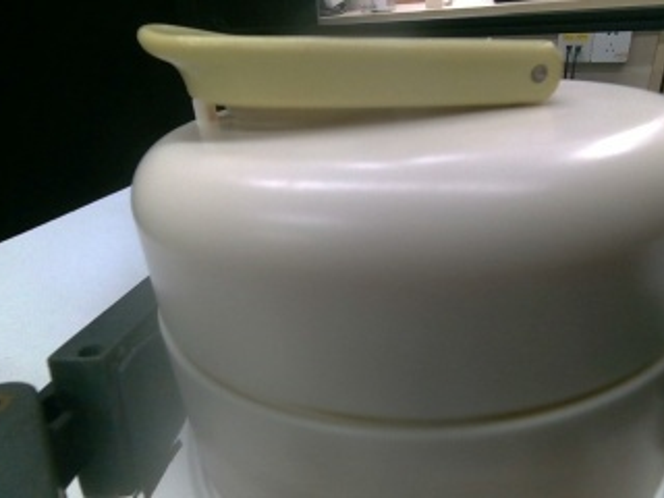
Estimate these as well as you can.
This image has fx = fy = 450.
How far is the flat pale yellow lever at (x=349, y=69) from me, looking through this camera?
2.1 inches
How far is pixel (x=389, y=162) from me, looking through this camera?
1.8 inches
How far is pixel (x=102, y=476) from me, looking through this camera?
2.7 inches
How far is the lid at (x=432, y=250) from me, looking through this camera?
1.7 inches
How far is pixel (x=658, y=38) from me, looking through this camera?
41.7 inches
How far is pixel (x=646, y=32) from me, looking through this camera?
41.8 inches
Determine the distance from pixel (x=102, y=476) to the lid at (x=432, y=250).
2.4 inches
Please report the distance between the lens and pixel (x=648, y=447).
2.3 inches
